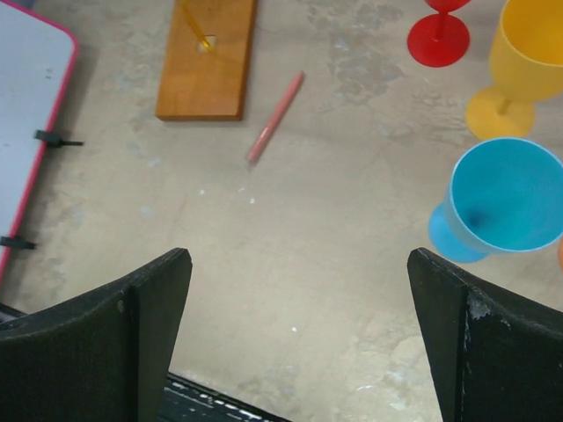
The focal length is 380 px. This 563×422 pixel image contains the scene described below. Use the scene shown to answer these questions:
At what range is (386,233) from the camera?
0.437 m

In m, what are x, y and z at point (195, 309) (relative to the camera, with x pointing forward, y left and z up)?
(0.479, 0.106, -0.122)

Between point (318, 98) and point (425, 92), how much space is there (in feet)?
0.437

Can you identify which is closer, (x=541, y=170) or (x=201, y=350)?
(x=541, y=170)

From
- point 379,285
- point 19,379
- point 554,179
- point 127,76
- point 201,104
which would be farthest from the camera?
point 127,76

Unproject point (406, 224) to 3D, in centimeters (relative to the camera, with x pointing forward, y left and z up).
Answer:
(43.3, -14.5, -1.6)

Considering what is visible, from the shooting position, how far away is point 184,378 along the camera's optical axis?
465 millimetres

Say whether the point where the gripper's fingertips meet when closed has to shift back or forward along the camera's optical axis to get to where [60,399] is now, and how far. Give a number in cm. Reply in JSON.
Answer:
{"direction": "back", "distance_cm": 7.7}

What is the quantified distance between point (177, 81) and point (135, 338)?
0.486 metres

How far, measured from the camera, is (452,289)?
0.105 metres

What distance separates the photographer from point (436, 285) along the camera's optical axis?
0.118 meters

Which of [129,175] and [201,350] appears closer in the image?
[201,350]

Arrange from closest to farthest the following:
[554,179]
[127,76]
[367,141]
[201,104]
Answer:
[554,179] < [367,141] < [201,104] < [127,76]

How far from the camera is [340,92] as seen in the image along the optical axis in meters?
0.487

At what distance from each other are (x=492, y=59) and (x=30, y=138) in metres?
0.573

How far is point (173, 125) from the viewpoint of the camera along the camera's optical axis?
21.28 inches

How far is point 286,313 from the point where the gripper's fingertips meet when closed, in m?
0.316

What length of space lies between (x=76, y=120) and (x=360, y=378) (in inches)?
21.05

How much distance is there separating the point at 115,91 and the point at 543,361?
62.5cm

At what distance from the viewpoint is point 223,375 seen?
45.3cm

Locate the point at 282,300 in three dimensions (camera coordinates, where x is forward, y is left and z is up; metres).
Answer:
(0.453, -0.002, -0.106)

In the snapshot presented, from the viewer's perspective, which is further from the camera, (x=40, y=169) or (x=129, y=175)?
(x=40, y=169)

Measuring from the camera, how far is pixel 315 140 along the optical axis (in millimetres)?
483

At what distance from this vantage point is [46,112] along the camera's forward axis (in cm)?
55.1

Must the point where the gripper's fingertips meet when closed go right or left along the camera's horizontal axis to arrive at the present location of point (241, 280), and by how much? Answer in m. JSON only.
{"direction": "left", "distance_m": 0.055}

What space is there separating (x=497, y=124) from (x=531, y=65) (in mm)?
158

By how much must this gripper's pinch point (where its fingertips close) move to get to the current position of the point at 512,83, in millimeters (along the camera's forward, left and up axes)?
(166, -190, 126)
